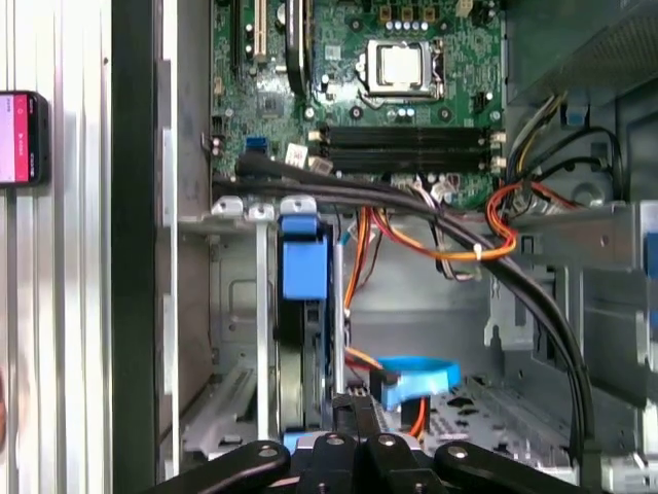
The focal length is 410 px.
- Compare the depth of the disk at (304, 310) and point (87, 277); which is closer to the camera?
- the disk at (304, 310)
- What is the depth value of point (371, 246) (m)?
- 0.357 m
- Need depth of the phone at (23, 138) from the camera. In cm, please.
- 33.1 cm
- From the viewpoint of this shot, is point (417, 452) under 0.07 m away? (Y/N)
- N
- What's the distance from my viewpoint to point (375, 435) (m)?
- 0.120 m
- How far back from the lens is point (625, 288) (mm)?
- 268 mm
